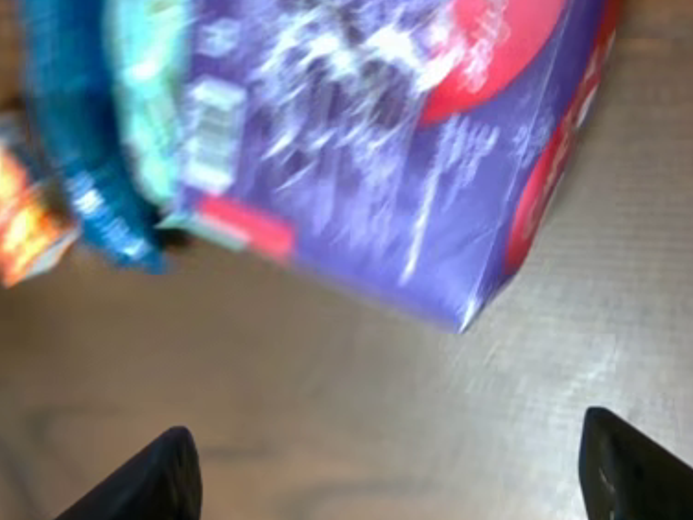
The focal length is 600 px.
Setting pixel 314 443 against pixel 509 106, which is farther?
pixel 314 443

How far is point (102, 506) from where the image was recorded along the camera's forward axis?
2.74 inches

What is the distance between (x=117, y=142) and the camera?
0.262 metres

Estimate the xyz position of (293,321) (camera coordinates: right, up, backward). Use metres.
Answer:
(-0.024, -0.028, -0.278)

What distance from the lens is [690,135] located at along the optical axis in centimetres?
17.8

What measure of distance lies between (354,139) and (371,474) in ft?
0.592

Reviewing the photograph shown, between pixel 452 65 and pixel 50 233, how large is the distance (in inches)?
9.08

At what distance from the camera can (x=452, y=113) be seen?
152 mm

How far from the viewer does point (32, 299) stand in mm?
373

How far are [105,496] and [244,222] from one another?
0.428ft

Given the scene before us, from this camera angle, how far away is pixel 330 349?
0.894 ft

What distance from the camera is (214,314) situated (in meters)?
0.301

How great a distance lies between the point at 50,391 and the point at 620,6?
0.388 metres

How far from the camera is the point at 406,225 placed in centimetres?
16.8

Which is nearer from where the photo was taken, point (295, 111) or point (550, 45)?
point (550, 45)

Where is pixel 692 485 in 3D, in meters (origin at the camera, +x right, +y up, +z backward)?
(0.040, -0.026, -0.067)

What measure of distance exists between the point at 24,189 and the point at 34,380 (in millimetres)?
162

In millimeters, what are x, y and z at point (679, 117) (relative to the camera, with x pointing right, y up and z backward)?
(102, 44, -177)

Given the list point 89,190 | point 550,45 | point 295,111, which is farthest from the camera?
point 89,190

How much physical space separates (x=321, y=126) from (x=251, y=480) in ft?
0.745

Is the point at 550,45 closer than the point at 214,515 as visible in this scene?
Yes

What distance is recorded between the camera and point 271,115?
0.175 m

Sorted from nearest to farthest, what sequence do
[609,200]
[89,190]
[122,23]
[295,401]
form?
[609,200], [122,23], [89,190], [295,401]
